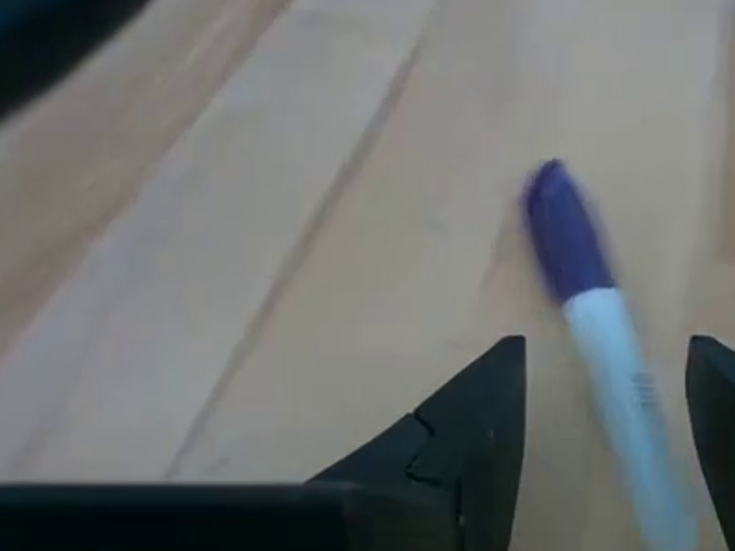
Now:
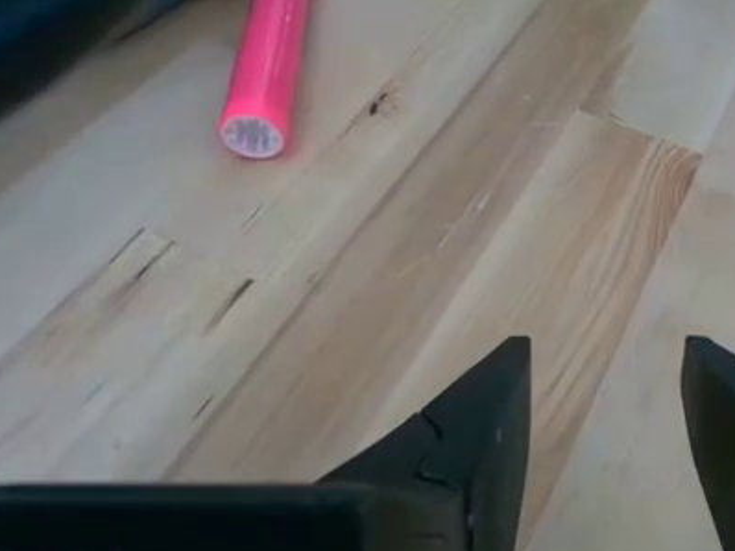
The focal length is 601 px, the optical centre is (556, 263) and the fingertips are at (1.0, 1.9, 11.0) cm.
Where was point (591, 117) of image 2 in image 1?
out of view
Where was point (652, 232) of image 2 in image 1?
[235, 49]
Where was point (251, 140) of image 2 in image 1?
out of view
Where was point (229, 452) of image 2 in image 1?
out of view
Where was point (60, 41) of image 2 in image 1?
out of view
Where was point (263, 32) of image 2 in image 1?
out of view
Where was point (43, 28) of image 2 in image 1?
out of view
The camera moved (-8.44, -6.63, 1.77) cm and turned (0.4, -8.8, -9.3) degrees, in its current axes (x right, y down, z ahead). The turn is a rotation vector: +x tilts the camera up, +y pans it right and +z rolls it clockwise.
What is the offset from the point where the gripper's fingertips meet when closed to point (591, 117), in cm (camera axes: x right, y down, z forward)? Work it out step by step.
Match in image 1: out of view, so can't triangulate
Estimated depth ≈ 19.7 cm
Right of the camera = (x - centre x) * depth / focal length = (591 - 556) * 19.7 / 601 = 1.1 cm
Down from the camera = (y - centre y) * depth / focal length = (117 - 263) * 19.7 / 601 = -4.8 cm
From the fingertips = (right, down, depth) - fingertips = (1.1, -4.8, 19.7) - (1.0, 1.9, 11.0) = (0.1, -6.7, 8.7) cm
If I closed now, would that point be between the fingertips? no
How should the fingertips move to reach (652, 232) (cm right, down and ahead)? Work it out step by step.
Match in image 1: (235, 49)
Lens distortion: small
Corrected for the turn = (235, 49) rotated by (-0.4, 8.8, 9.3) degrees = (381, 28)
Disparity in x = 381 - 652 = -271 px
Pixels from centre = 381 - 556 = -175 px
Depth = (focal length * move right - pixels from centre * move ahead) / disparity = (601 * (-8.44) - (-175) * 1.77) / (-271) = (-5072.44 - (-309.75)) / (-271) = -4762.69 / (-271) = 17.6 cm
Right of the camera = (x - centre x) * depth / focal length = (652 - 556) * 17.6 / 601 = 2.8 cm
Down from the camera = (y - centre y) * depth / focal length = (232 - 263) * 17.6 / 601 = -0.9 cm
From the fingertips = (right, down, depth) - fingertips = (2.8, -0.9, 17.6) - (1.0, 1.9, 11.0) = (1.8, -2.8, 6.6) cm
If I closed now, would that point be between the fingertips? no
